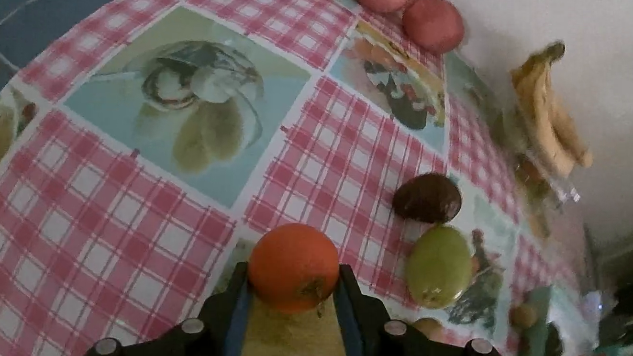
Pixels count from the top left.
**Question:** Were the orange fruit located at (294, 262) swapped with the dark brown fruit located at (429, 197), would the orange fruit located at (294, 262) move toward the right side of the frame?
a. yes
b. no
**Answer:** a. yes

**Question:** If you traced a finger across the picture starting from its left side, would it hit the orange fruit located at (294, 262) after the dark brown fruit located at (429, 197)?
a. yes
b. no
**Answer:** b. no

